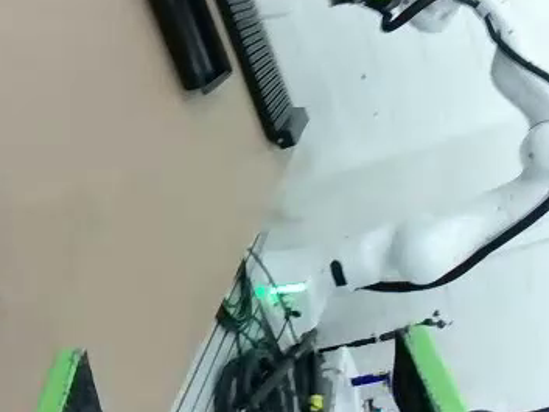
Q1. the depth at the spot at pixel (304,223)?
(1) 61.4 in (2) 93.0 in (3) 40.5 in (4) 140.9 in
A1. (2) 93.0 in

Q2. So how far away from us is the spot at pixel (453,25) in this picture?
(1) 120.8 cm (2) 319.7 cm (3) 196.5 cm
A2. (3) 196.5 cm

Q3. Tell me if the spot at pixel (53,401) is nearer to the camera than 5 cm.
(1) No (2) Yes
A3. (1) No

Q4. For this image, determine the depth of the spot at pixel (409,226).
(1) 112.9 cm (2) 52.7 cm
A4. (1) 112.9 cm

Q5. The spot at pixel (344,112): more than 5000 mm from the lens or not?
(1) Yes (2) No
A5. (2) No

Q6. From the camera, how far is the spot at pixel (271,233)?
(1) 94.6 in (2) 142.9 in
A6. (1) 94.6 in

